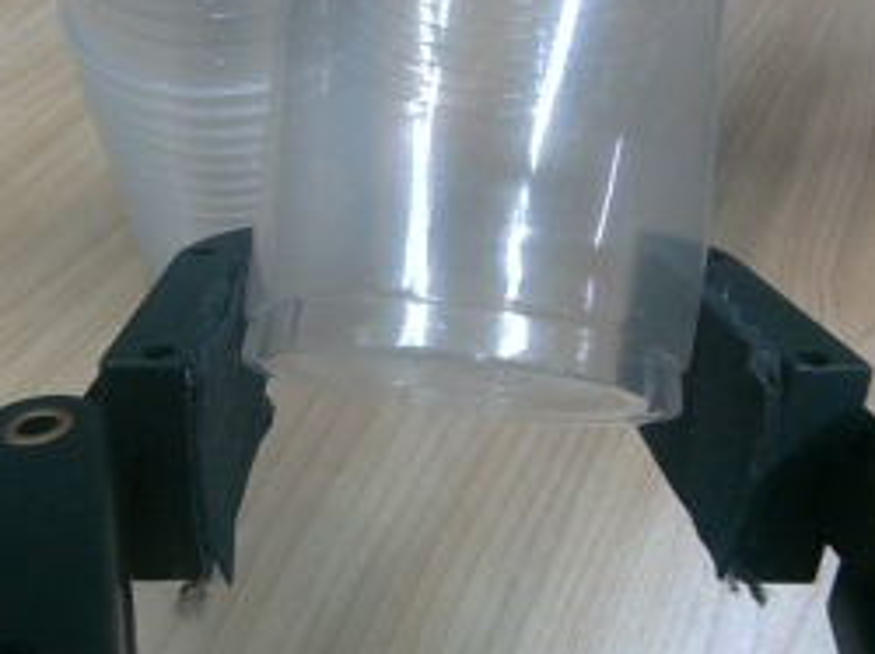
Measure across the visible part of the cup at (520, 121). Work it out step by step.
Real size ≈ 4.9 cm
Edges: (279, 98), (711, 140)
Size in pixels = √((711 - 279)² + (140 - 98)²) = 434 px
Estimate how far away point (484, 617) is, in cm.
17.6
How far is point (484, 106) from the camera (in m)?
0.078
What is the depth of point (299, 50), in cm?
8.7
